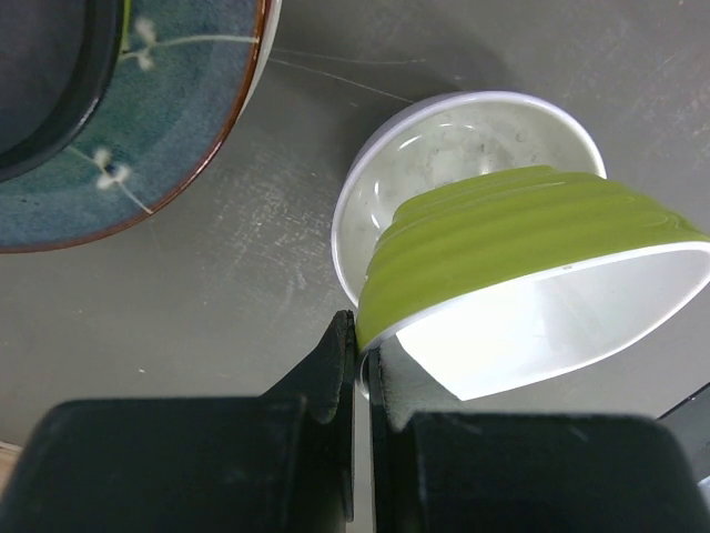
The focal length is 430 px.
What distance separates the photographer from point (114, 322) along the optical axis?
0.24 metres

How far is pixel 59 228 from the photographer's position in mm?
168

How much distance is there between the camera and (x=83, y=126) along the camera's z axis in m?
0.14

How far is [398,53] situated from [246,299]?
146mm

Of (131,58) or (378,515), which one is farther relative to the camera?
(131,58)

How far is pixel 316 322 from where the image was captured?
257 millimetres

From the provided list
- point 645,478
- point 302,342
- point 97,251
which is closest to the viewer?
point 645,478

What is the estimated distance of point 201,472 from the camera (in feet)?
0.10

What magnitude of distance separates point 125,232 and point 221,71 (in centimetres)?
10.6

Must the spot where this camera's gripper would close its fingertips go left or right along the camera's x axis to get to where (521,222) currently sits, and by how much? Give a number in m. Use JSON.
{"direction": "right", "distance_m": 0.037}

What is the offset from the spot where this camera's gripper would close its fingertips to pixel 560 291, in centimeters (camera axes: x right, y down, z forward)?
(7.6, -1.0, 1.7)

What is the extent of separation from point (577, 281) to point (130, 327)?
0.23 m

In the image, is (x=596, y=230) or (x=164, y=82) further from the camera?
(x=164, y=82)

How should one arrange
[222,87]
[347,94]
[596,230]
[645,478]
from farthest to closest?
[347,94] → [222,87] → [596,230] → [645,478]

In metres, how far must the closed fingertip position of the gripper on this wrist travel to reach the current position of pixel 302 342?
0.12

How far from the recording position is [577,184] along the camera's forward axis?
112 millimetres

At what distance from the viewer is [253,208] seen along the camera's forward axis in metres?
0.21

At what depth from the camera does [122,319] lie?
23.9cm

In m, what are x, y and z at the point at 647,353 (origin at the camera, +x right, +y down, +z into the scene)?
(0.207, 0.062, 0.310)

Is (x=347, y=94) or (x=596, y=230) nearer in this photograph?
(x=596, y=230)

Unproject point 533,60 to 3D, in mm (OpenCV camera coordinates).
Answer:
(75, -90, 188)

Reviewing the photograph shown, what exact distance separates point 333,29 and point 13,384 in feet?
0.88

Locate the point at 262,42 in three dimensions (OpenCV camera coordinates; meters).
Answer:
(-0.032, -0.072, 0.139)

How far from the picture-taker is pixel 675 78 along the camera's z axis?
0.20 meters

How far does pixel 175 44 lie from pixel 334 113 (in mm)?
69

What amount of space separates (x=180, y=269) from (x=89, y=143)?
8.0 cm

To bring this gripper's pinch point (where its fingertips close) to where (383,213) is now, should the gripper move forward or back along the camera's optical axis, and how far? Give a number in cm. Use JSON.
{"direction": "forward", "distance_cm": 6.3}
